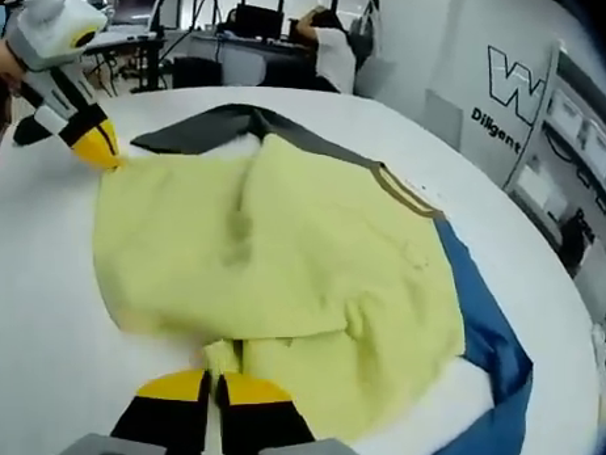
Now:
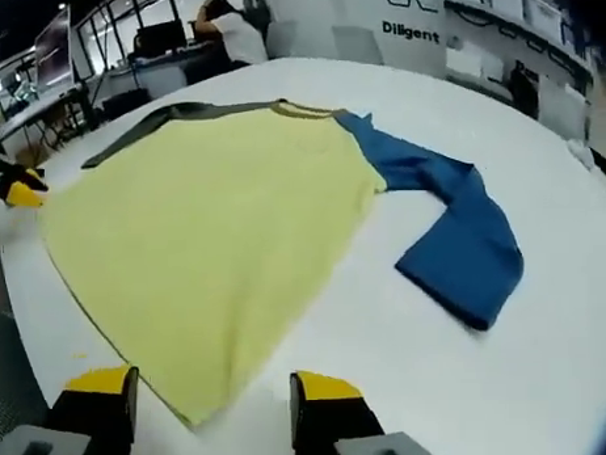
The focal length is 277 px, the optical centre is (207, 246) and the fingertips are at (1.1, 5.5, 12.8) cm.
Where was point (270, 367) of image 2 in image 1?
out of view
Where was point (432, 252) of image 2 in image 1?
out of view
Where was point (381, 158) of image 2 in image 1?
[471, 314]
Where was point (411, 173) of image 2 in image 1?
[486, 350]
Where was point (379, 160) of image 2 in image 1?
[469, 317]
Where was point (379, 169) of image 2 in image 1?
[465, 327]
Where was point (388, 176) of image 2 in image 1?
[469, 340]
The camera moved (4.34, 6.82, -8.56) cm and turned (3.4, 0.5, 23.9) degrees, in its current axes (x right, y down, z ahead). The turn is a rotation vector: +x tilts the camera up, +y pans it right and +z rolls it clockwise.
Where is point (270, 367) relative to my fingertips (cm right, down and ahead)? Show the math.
Match in image 1: out of view, so can't triangulate
Depth ≈ 14.1 cm
Right of the camera ≈ 3.5 cm
Down from the camera ≈ 6.8 cm
Offset = (right, down, depth) − fingertips = (3.5, 6.8, 14.1) − (1.1, 5.5, 12.8) = (2.4, 1.3, 1.3) cm
Between the fingers? maybe
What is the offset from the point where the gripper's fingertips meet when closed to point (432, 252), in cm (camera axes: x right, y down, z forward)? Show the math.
Match in image 1: out of view, so can't triangulate
Depth ≈ 15.9 cm
Right of the camera ≈ 17.0 cm
Down from the camera ≈ 0.4 cm
Offset = (right, down, depth) − fingertips = (17.0, 0.4, 15.9) − (1.1, 5.5, 12.8) = (15.9, -5.1, 3.1) cm
Between the fingers? no
